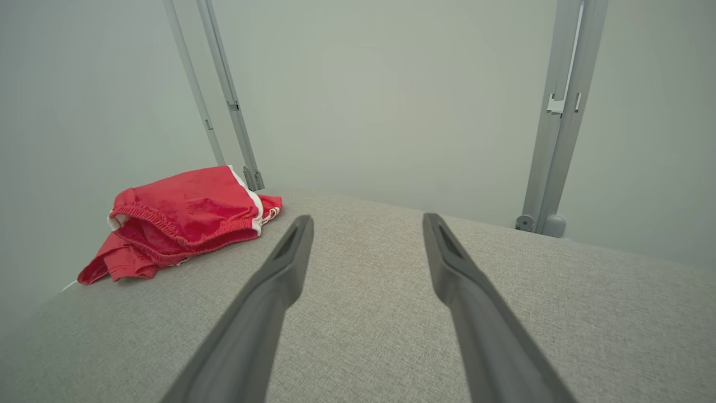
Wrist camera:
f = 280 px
Looking at this photo, is the spot at pixel (415, 254) or the spot at pixel (526, 95) farther from where the picture was taken?
spot at pixel (526, 95)

Which is farther out, the spot at pixel (366, 220) or the spot at pixel (297, 67)?
spot at pixel (297, 67)

Let me know the depth of the spot at pixel (547, 33). (in m) Round it. Just the number.
0.48

What's the range from the camera to the spot at pixel (318, 82)? (in m) Round it. Just the number.
0.80

Next, the distance between the spot at pixel (366, 220) and the spot at pixel (415, 254). (in m) Round it. Just the number.
0.11

Estimate how far from the lens the spot at pixel (536, 388) is. (in m) Round it. Just the number.
0.05

